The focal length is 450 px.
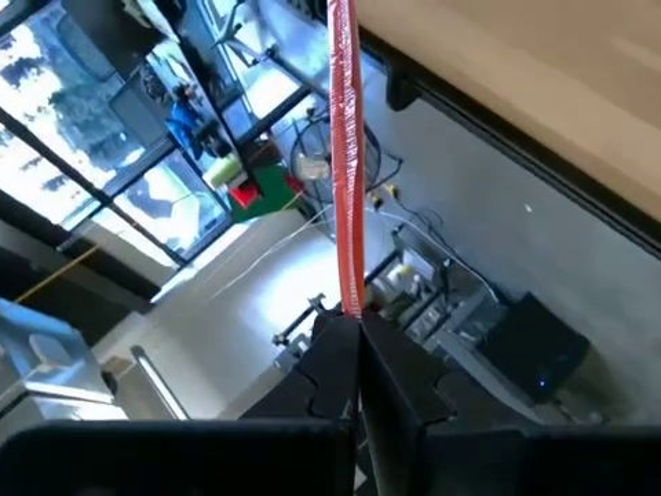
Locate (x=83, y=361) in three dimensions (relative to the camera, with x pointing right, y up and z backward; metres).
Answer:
(-2.218, -1.020, -3.908)

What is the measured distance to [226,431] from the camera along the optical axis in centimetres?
3.4

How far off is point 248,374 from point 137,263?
5.145 ft

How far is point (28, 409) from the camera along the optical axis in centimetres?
303.3

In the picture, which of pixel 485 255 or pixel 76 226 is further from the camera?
pixel 76 226

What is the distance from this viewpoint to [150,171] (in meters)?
3.80

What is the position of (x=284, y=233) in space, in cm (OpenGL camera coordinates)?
(-49.7, 15.3, -477.7)

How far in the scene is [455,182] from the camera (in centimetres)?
247.7

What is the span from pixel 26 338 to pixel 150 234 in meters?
1.35

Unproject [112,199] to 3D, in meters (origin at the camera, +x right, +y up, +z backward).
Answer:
(-1.851, 0.413, -3.721)

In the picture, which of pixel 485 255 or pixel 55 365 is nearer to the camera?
pixel 485 255

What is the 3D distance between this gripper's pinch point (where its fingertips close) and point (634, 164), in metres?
0.46

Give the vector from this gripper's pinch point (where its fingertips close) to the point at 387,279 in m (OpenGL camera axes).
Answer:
(0.481, -0.248, -3.749)

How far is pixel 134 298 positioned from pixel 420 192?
3.30m

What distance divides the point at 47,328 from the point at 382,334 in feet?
14.56

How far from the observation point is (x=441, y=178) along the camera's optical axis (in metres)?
2.56

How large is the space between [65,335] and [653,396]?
438.4 cm

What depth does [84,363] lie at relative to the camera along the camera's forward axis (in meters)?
3.91

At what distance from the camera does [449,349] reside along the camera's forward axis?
9.720ft

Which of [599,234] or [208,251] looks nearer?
[599,234]

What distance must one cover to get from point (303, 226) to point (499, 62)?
4327 millimetres

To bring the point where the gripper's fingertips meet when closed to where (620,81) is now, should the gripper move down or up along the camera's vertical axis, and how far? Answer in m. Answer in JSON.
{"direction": "up", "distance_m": 0.165}

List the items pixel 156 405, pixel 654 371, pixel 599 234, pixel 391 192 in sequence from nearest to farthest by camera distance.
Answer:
pixel 599 234
pixel 654 371
pixel 391 192
pixel 156 405

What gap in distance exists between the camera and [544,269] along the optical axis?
7.894ft

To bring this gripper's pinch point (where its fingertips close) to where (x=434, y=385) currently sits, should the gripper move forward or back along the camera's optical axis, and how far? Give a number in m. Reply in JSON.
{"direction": "back", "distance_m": 0.043}

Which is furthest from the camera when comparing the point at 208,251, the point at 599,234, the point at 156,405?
the point at 208,251

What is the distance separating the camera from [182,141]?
267.9 centimetres
